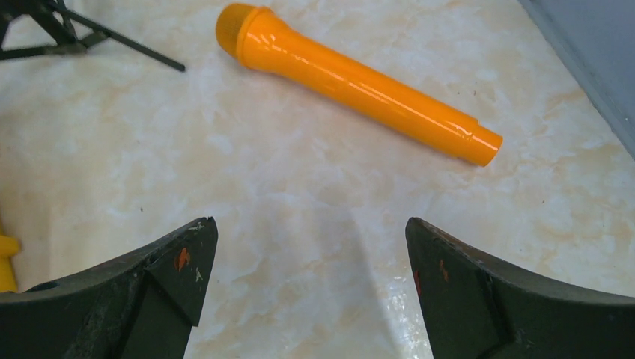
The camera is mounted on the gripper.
Is the point at column 91, row 327 less than 30 millimetres away from where the picture was taken? Answer: No.
Is the point at column 338, row 63 less than 100 millimetres away from where the picture was taken? Answer: No.
Is the point at column 37, row 68 less than 720 millimetres away from where the picture was taken? Answer: Yes.
Is the point at column 490, row 301 less than 39 millimetres away from where the picture was taken? Answer: No.
Is the point at column 289, row 246 less than 330 millimetres away from where the picture was taken? Answer: Yes.
